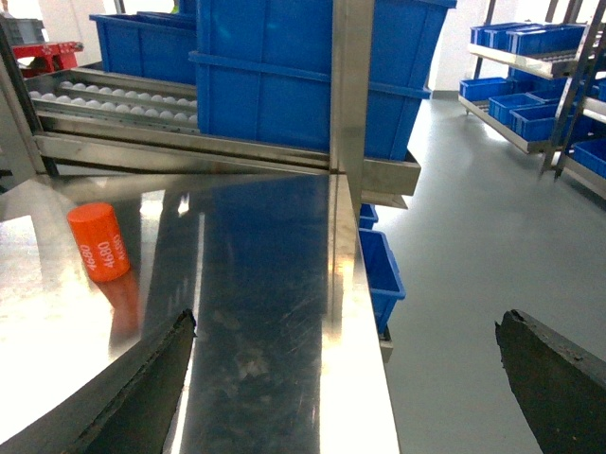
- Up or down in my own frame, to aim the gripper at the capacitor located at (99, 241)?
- Down.
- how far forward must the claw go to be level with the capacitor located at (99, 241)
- Approximately 11 inches.
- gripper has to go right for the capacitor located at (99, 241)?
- No.
